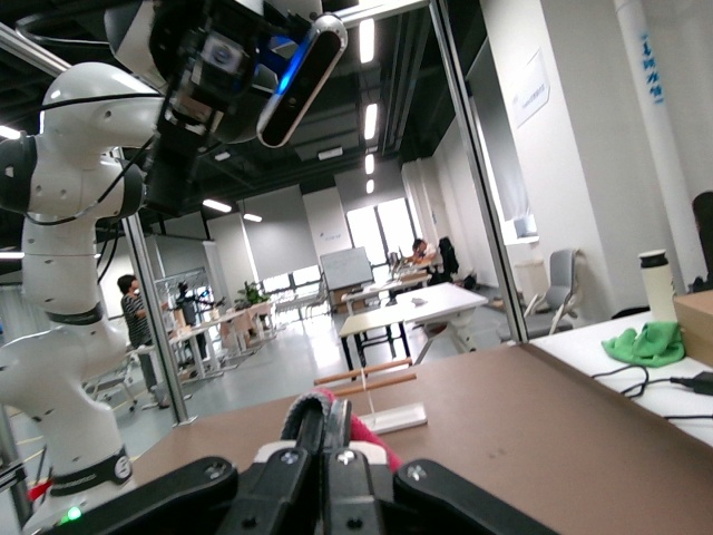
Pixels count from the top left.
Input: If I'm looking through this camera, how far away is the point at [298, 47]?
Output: 30.0 cm
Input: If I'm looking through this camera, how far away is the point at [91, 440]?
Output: 73.7 cm
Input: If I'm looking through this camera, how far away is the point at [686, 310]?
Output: 92.5 cm
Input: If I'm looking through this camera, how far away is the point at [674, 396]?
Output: 79.2 cm
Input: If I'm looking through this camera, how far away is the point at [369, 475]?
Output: 11.1 cm
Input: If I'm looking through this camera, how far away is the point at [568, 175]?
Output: 272.1 cm
